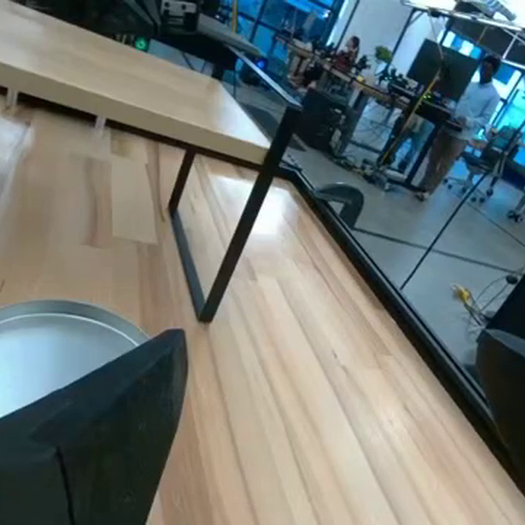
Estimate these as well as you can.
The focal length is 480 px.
Taken left-right from the claw, the can located at (x=41, y=341) is located 10.3 centimeters left.
Seen from the camera, the can located at (x=41, y=341) lies at a depth of 17.2 centimeters.
